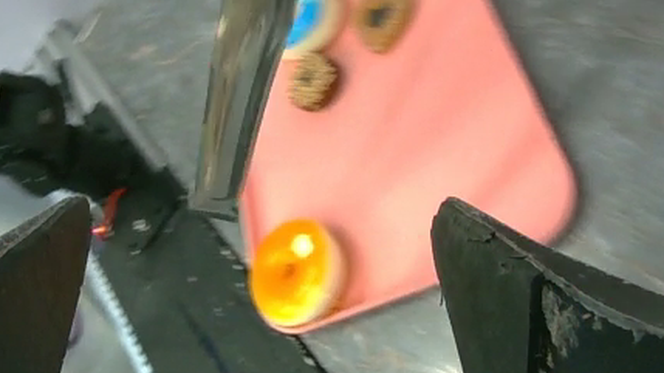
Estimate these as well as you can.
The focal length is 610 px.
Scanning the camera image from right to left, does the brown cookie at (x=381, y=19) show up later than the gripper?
no
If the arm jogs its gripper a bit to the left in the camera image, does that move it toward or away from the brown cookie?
away from
